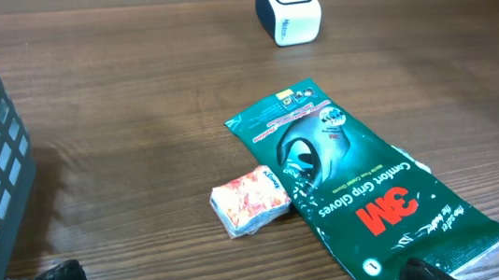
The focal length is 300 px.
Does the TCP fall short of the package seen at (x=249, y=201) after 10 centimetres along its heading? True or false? true
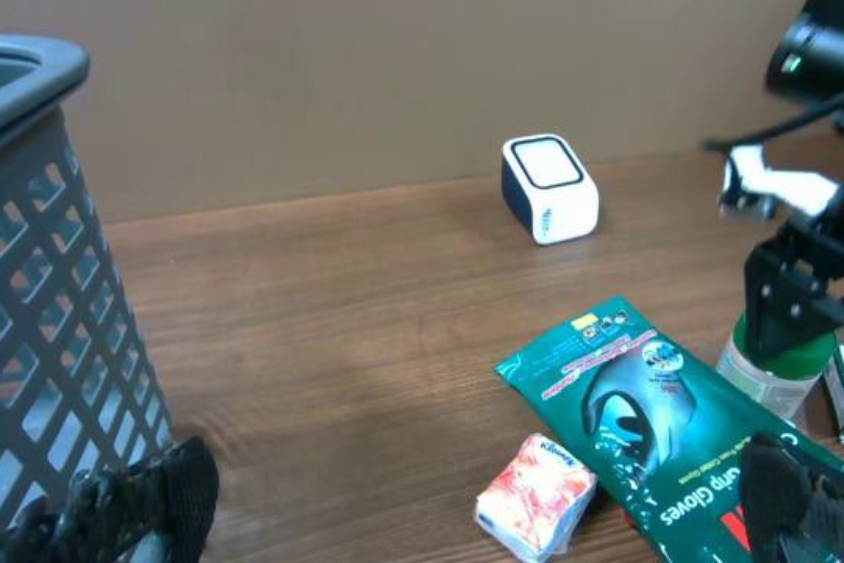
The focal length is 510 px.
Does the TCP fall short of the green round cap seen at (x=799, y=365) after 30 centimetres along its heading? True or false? false
